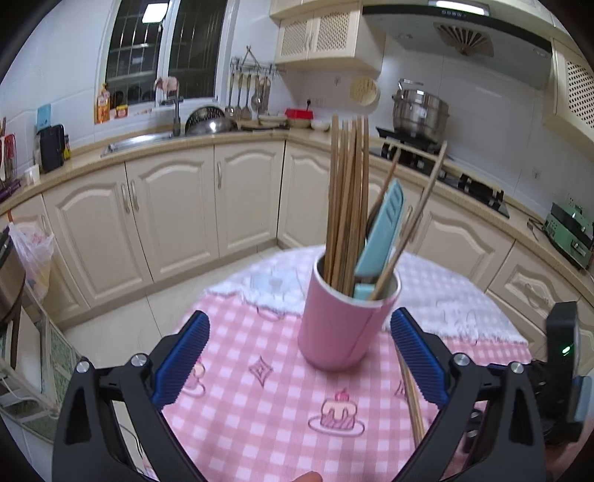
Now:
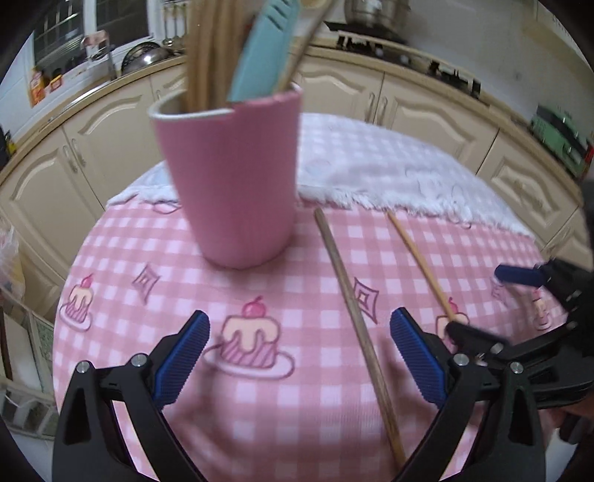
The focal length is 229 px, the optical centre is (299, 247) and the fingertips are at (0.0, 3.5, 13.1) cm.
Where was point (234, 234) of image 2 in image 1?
[343, 354]
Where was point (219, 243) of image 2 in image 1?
[328, 357]
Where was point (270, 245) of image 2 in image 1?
[355, 359]
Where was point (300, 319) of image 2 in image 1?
[369, 403]
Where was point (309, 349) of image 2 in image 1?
[373, 420]
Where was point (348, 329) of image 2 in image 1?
[395, 409]
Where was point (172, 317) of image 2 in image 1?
[285, 397]
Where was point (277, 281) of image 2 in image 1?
[355, 380]
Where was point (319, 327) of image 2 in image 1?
[379, 408]
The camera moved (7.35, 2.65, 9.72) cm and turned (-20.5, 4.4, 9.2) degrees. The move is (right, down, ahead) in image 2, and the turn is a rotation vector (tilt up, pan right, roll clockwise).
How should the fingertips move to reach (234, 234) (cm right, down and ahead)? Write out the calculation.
In image 1: (343, 354)
Lens distortion: too large to triangulate
Depth: about 12.8 cm
Right of the camera: about -3.8 cm
Down from the camera: about -0.8 cm
From the fingertips = (right, down, depth) - fingertips = (-3.8, -0.8, 12.8) - (0.0, 3.5, 13.1) = (-3.8, -4.3, -0.3) cm
Is that point where the fingertips would close? no
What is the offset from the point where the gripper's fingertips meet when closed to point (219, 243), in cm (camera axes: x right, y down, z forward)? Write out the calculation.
In image 1: (328, 357)
Lens distortion: too large to triangulate
Depth: about 13.6 cm
Right of the camera: about -5.0 cm
Down from the camera: about -0.3 cm
From the fingertips = (right, down, depth) - fingertips = (-5.0, -0.3, 13.6) - (0.0, 3.5, 13.1) = (-5.0, -3.8, 0.5) cm
Is that point where the fingertips would close? no
